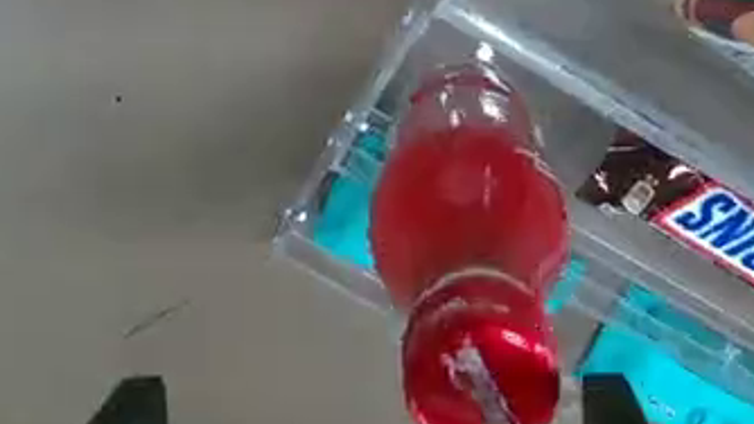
1. What depth does the camera see the outer bottle @ (468, 197) at? Use cm.
19.7
2. Check whether the end effector's approach axis comes within 2 centimetres of the outer bottle @ (468, 197). Reply YES or NO.
NO
